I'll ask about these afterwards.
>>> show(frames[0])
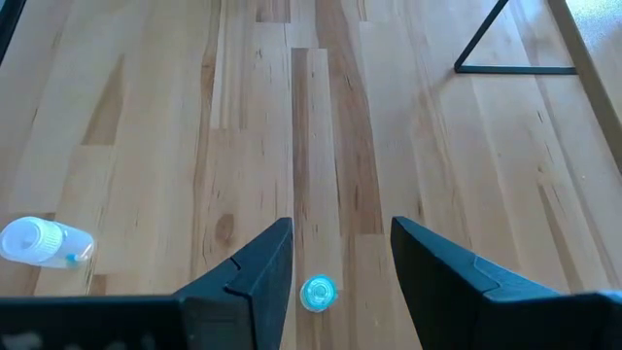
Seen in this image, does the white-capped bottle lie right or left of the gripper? left
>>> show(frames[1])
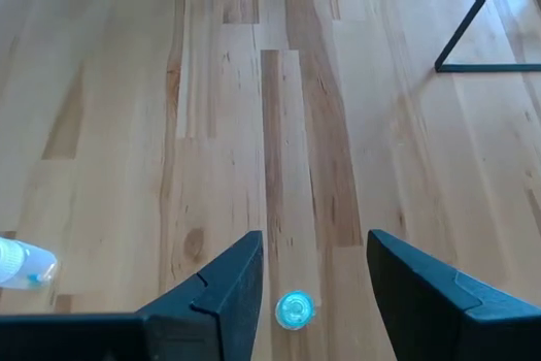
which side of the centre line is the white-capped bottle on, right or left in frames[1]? left
